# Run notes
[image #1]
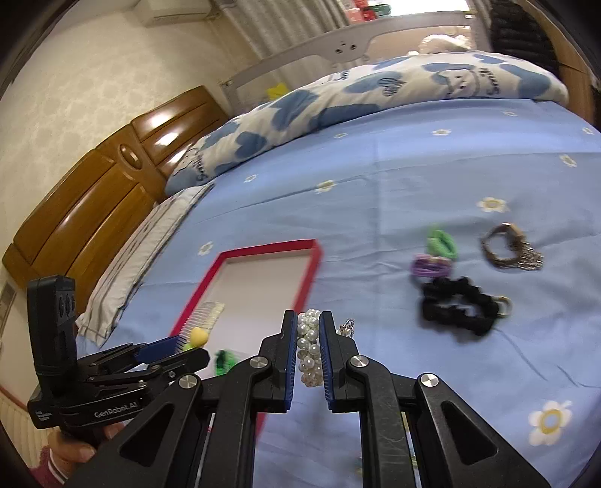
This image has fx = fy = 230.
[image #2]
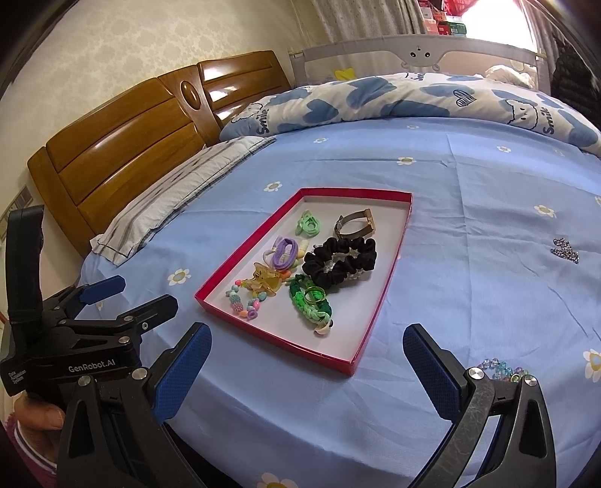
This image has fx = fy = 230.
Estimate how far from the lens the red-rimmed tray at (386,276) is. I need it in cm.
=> 25.6 cm
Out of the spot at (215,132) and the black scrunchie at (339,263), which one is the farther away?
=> the spot at (215,132)
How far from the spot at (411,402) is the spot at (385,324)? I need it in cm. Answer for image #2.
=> 8.4 cm
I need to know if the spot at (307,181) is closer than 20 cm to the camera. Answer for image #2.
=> no
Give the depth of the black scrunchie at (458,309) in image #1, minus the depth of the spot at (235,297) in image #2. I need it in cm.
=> -9.7 cm
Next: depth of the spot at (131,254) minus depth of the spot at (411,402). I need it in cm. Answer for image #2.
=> 33.4 cm
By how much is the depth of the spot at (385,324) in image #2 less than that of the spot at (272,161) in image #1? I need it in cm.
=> 52.7 cm
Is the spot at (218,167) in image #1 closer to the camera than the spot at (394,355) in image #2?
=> no
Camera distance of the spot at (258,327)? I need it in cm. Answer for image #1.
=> 29.4 cm
